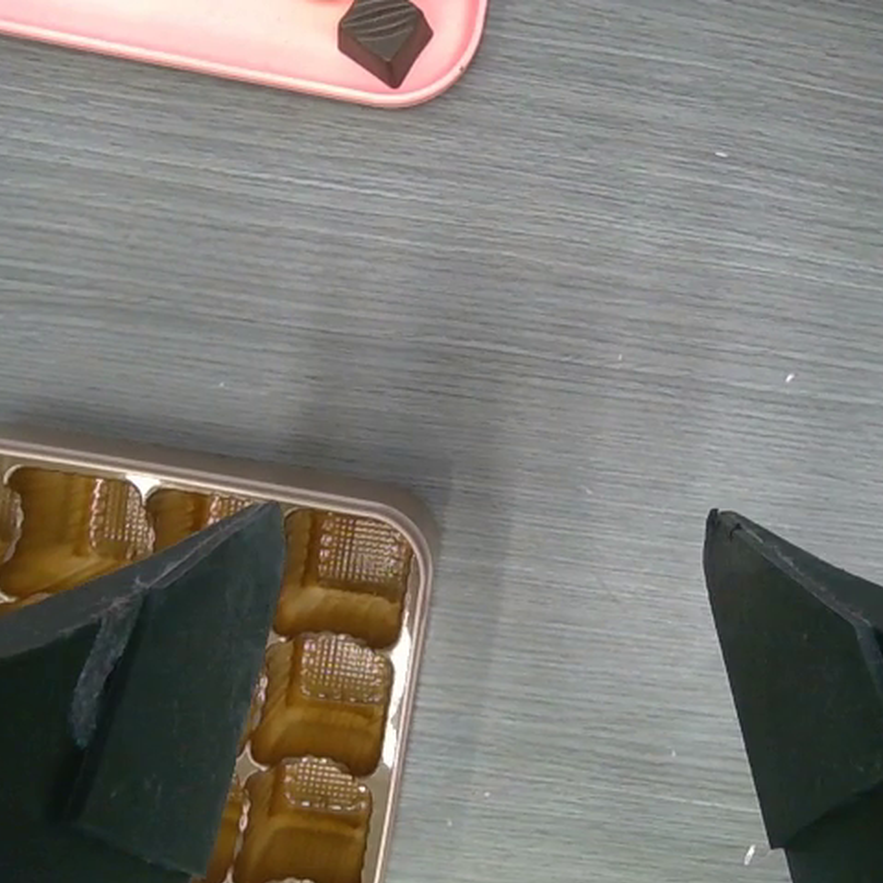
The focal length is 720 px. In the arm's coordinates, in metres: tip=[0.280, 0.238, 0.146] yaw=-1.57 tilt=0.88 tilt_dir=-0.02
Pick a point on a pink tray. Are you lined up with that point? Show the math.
Pink tray: at (257, 41)
Going straight down, the gripper lands at: (488, 489)
Gap right in the picture ≈ -0.086 m
Gap up in the picture ≈ 0.165 m
Picture right, in the arm's axes = (cos(yaw), sin(yaw)) = (cos(-1.57), sin(-1.57)) = (0.001, -1.000)
Picture up, in the arm's axes = (-sin(yaw), cos(yaw)) = (1.000, 0.001)
Move = gap right × picture right + gap up × picture up = -0.086 × (0.001, -1.000) + 0.165 × (1.000, 0.001) = (0.165, 0.086) m
Goal = tip + move = (0.280, 0.238) + (0.165, 0.086) = (0.445, 0.324) m
Length of the move = √(0.165² + 0.086²) = 0.186 m
Lined up (within 0.02 m)? 0.186 ≥ 0.02, so no
